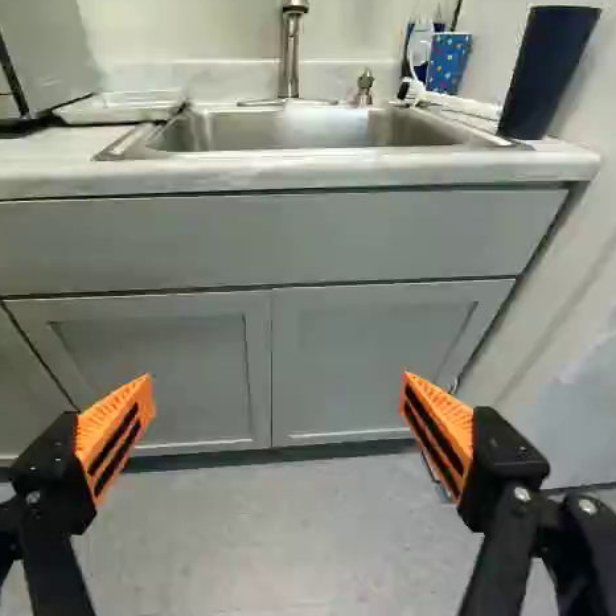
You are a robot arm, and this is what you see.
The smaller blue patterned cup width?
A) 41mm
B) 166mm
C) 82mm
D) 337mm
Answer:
C
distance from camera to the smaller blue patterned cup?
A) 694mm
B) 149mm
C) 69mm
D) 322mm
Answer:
A
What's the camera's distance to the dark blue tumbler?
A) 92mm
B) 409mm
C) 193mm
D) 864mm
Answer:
B
